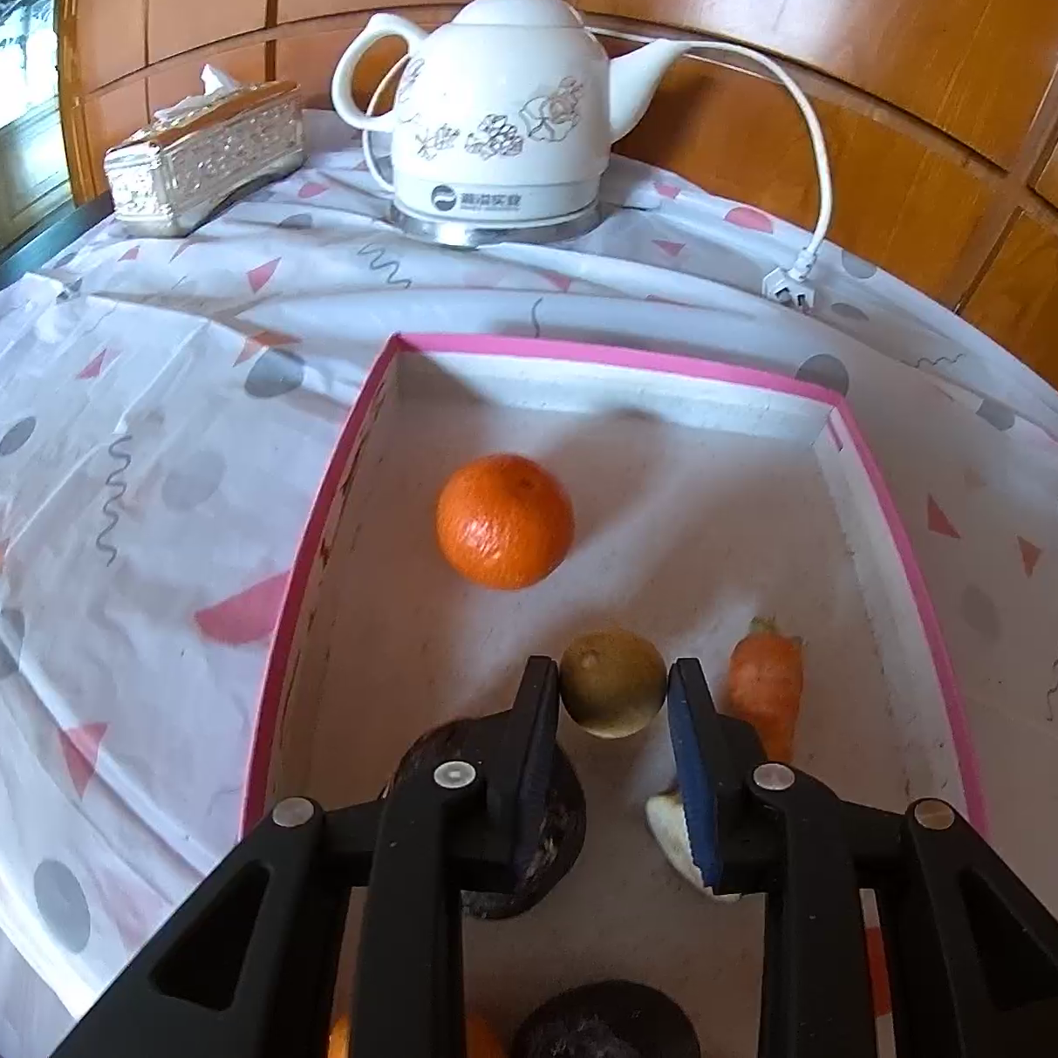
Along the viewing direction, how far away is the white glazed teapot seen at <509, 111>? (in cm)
22.8 centimeters
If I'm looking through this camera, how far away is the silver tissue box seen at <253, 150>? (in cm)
29.5 centimeters
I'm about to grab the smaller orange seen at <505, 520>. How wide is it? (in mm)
38 millimeters
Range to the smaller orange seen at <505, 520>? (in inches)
5.4 inches
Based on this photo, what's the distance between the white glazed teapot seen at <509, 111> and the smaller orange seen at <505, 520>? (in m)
0.250 meters
